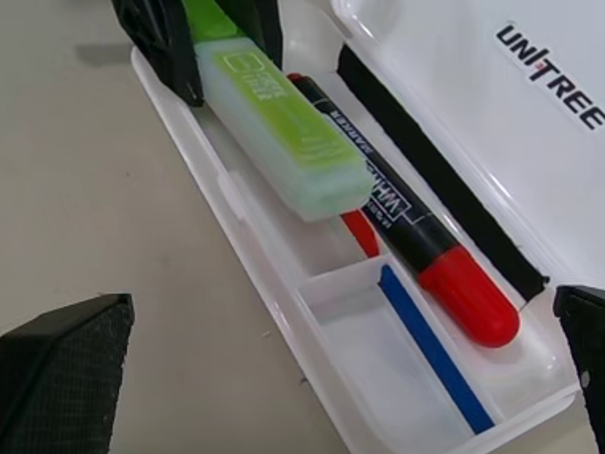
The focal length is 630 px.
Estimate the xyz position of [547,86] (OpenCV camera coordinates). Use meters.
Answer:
(0.084, -0.048, 0.218)

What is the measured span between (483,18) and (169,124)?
12.1 cm

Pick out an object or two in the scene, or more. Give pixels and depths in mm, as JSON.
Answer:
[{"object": "red marker", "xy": [408, 238], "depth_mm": 206}]

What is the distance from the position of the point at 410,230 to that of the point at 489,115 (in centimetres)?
5.8

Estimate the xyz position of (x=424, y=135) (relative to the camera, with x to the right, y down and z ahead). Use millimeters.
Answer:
(45, -34, 235)

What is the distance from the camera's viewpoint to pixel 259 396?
17.7 centimetres

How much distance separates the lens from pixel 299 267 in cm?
20.3

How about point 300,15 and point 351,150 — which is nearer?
point 351,150

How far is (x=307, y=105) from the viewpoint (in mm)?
212

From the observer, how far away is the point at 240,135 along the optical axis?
21.0cm

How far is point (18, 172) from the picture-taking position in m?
0.20

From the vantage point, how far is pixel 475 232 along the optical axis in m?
0.22

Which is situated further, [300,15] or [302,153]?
[300,15]

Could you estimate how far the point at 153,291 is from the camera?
0.19m

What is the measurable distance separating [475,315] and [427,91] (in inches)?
3.75

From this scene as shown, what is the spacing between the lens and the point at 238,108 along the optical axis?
20.8 centimetres

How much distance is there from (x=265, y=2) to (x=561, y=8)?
103 millimetres
